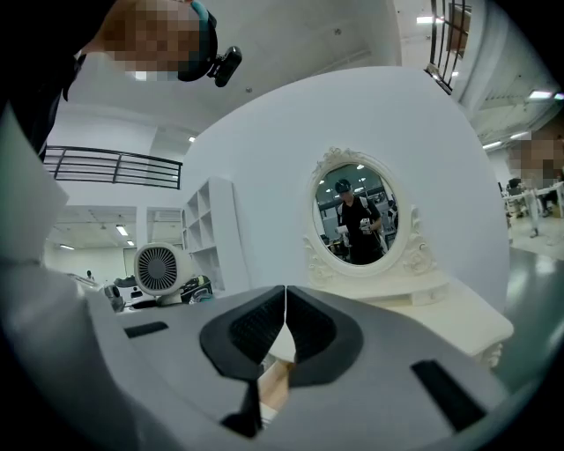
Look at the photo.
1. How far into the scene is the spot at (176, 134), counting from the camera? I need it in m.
3.241
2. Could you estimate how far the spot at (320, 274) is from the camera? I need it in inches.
28.3
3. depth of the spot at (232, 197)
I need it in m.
1.254
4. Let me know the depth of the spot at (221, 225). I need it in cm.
109.3
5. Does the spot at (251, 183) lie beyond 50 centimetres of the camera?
yes
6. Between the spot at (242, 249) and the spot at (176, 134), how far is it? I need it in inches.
197.9
